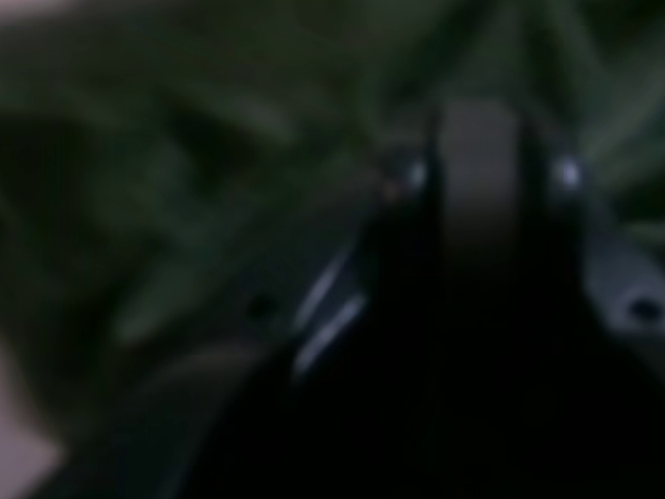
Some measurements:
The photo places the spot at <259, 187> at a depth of 23.1 cm.
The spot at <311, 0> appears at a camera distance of 24.5 cm.
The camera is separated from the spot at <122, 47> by 25.1 cm.
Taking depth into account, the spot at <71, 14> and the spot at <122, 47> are 1.8 cm apart.
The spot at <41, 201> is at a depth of 24.1 cm.
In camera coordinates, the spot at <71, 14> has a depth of 25.7 cm.
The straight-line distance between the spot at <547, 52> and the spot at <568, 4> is 1.5 cm.
